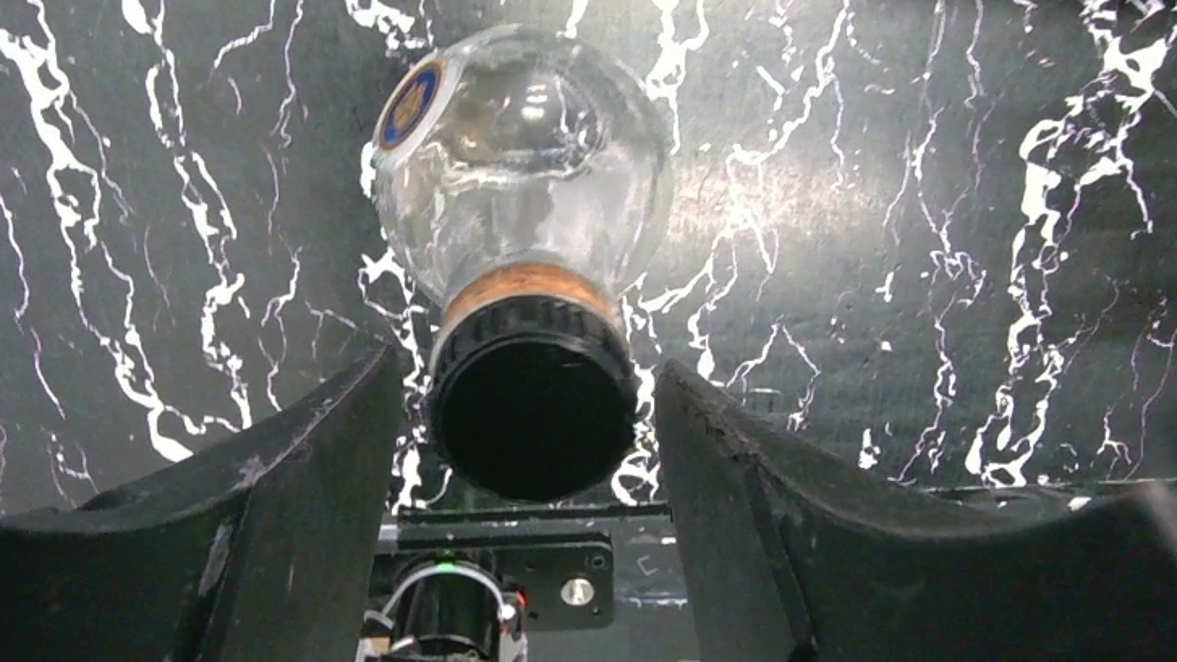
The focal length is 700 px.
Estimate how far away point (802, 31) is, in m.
0.315
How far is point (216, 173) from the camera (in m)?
0.334
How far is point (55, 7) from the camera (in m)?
0.305
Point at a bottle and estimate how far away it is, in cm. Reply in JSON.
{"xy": [520, 131], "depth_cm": 16.7}
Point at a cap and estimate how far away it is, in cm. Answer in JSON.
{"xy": [535, 386], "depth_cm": 12.9}
